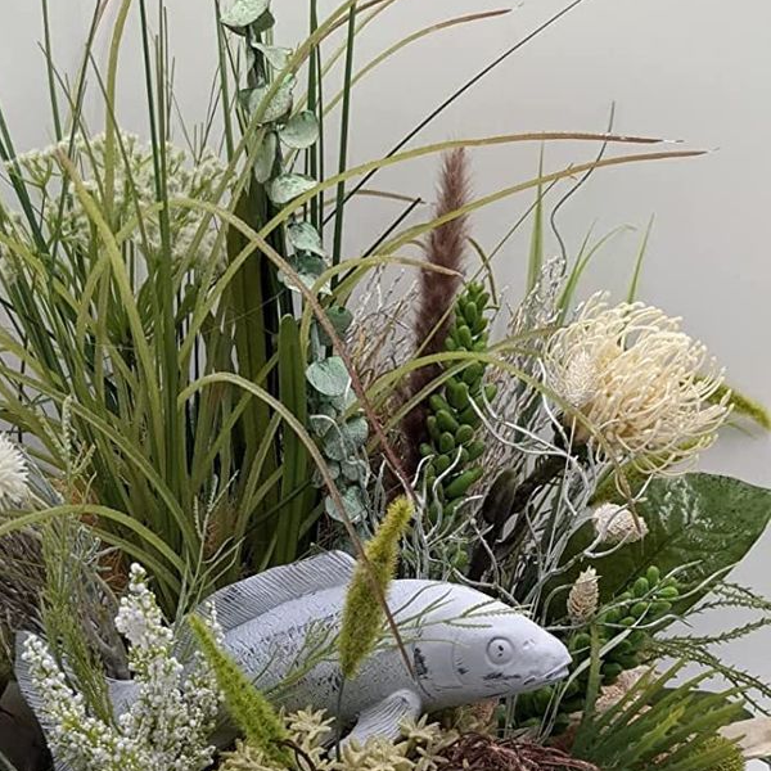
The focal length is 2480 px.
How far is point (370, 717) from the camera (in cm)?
111.2
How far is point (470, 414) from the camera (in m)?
1.18
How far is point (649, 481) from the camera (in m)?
1.20
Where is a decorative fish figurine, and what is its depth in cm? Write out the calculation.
Position in the image: (388, 679)
Edge pixels: (220, 629), (567, 666)
Size in the image = √((567 - 220)² + (666 - 629)²) = 349 px
Physical size ≈ 15.5 cm
Distance = focal length · physical size / size in the image = 2480 · 15.5 / 349 = 110.1 cm
